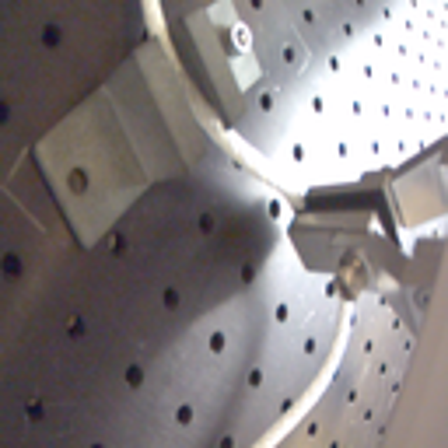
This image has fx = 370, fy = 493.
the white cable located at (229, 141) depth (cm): 12.5
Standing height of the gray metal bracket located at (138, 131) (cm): 2.9
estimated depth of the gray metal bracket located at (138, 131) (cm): 10.8
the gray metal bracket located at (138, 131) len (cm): 4.4
